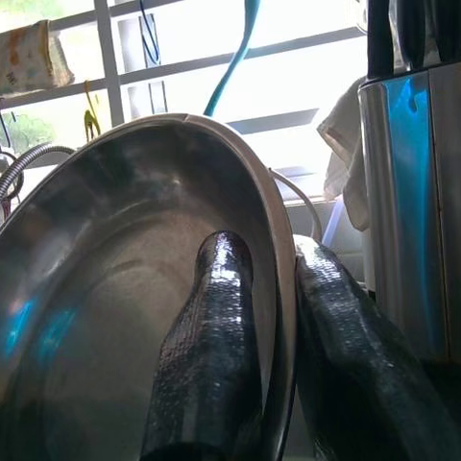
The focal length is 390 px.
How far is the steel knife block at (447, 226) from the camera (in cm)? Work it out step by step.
Actual size ≈ 22.4 cm
Edge pixels: (440, 66), (454, 362)
Apparent size = √((454 − 440)² + (362 − 66)²) = 296 px
Distance = focal length × actual size ÷ apparent size = 390 × 22.4 ÷ 296 = 29.5 cm
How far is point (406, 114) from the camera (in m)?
0.294
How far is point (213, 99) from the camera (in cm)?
44.0
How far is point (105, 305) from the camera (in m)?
0.184
